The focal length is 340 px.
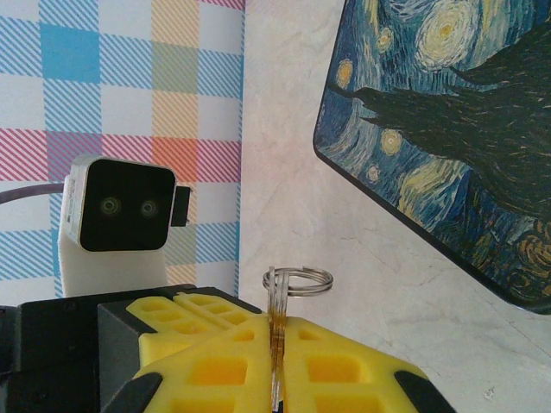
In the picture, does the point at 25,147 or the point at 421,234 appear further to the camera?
the point at 25,147

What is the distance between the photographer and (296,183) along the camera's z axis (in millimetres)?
459

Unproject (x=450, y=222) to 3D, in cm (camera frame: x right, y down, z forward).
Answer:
(7.5, 0.7, 14.7)

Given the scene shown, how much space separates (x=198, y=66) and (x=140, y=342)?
0.655 m

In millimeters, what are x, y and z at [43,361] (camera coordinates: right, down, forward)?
(-86, 58, 123)

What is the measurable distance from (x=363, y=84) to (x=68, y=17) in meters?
0.599

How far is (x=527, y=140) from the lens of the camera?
4.66 inches

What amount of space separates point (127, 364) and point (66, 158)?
59.6 centimetres

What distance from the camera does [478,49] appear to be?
13.4cm

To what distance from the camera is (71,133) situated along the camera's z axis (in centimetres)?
59.1

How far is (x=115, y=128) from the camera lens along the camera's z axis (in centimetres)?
61.9

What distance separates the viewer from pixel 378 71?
186mm

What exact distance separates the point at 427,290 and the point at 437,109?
0.164 metres

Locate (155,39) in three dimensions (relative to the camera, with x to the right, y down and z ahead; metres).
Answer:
(-0.225, -0.312, 0.626)

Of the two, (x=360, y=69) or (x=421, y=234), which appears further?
(x=360, y=69)

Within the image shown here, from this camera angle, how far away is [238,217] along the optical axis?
2.453 feet

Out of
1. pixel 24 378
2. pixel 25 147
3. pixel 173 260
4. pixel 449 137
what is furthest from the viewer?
pixel 173 260

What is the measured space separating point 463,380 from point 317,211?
0.736 feet

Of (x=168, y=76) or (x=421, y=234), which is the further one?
(x=168, y=76)

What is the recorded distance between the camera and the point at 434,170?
0.154 meters

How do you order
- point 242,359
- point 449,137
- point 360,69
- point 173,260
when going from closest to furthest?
1. point 242,359
2. point 449,137
3. point 360,69
4. point 173,260

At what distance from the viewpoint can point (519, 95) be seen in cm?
12.0

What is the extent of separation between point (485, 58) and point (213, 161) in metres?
0.613
